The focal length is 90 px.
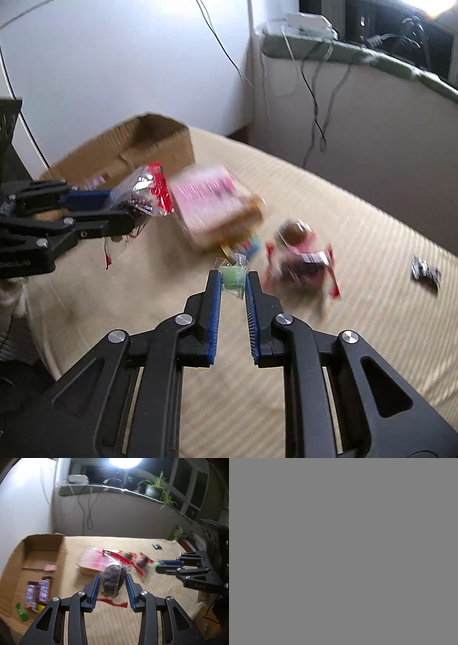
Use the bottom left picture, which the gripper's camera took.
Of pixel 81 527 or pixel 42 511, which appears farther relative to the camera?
pixel 81 527

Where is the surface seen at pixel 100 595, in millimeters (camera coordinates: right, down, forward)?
(-17, 57, 111)

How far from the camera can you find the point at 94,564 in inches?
8.03

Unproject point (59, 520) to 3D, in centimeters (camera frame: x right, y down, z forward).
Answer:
(-39.0, -24.3, 52.8)

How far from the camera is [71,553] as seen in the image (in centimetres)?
25.6

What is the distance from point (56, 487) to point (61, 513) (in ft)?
0.662

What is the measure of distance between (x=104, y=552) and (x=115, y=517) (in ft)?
1.804

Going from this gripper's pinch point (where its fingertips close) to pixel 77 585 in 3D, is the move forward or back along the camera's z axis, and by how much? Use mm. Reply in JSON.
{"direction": "forward", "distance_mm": 58}

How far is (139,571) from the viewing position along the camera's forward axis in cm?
24.8

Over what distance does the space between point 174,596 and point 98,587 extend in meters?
0.252

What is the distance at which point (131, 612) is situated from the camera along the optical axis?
164 millimetres

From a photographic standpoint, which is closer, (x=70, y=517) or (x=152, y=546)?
(x=152, y=546)

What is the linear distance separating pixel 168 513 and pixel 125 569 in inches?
33.78

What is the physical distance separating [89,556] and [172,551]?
405 millimetres

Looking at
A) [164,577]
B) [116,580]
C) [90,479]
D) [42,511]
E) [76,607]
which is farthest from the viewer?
[90,479]

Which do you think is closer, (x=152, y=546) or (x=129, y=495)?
(x=152, y=546)

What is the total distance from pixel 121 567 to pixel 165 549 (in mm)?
362

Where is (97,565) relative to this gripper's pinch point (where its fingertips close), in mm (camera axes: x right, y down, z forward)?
(-35, -7, 73)

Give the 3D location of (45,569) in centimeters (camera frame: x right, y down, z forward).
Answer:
(-18.4, 4.4, 18.4)

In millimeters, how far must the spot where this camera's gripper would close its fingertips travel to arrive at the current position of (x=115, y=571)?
17

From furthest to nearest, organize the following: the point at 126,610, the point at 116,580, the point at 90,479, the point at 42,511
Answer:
the point at 90,479
the point at 42,511
the point at 126,610
the point at 116,580

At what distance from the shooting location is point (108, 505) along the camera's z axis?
1.768ft

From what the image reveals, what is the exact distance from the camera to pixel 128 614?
0.159 meters

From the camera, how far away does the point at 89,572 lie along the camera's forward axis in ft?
0.654

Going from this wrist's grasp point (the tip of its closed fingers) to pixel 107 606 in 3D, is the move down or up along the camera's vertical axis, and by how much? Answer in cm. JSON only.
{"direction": "down", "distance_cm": 8.1}

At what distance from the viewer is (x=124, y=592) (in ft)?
0.381

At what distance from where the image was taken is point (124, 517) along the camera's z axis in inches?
24.91
